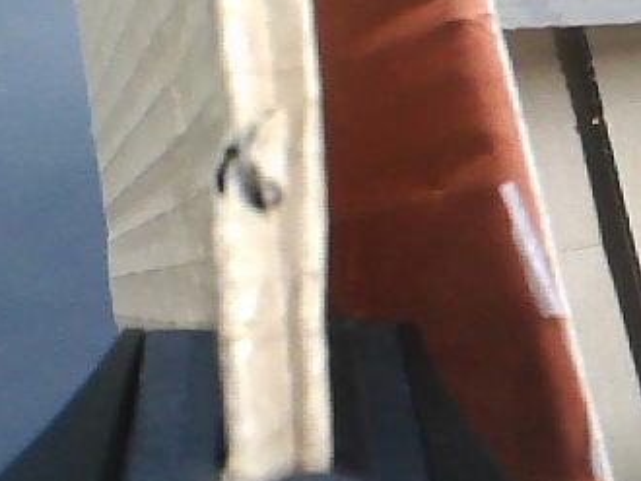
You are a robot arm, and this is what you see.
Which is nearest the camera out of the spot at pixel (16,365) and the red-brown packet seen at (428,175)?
red-brown packet seen at (428,175)

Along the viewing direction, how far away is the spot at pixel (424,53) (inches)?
5.9

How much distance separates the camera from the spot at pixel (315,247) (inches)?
3.4

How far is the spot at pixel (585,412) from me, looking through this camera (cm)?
13.5

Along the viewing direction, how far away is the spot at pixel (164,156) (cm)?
12.5

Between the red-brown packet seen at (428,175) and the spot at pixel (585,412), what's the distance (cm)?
4.1

